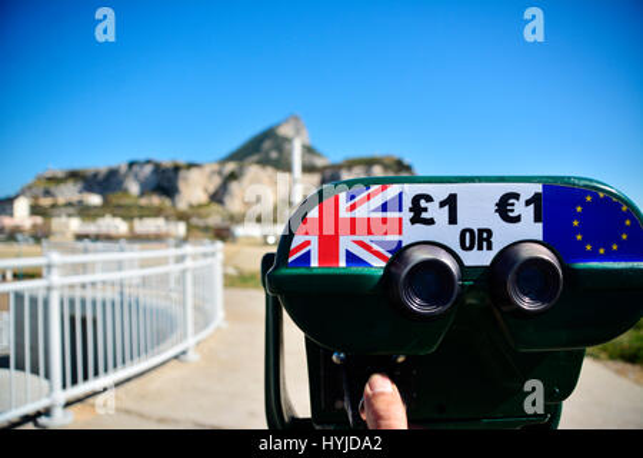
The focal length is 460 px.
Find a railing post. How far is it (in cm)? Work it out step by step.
Location: (55, 349)
Opposite edges: (53, 252), (56, 425)
Size in the image = √((56 - 53)² + (425 - 252)²) = 173 px
Physical size ≈ 110.0 cm
Distance from the camera = focal length × physical size / size in the image = 460 × 110.0 / 173 = 292.5 cm
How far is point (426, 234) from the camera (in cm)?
105.5
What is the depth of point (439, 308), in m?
1.030
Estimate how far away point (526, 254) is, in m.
1.025
